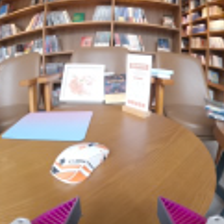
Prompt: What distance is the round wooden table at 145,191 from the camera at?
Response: I'd estimate 23.7 centimetres.

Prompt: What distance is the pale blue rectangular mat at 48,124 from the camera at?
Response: I'd estimate 47.5 centimetres.

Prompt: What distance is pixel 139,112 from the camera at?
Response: I'd estimate 56.2 centimetres.

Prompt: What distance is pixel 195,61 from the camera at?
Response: I'd estimate 118.0 centimetres.

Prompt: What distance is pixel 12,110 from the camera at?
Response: I'd estimate 95.4 centimetres.

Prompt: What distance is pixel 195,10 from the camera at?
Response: I'd estimate 287.5 centimetres.

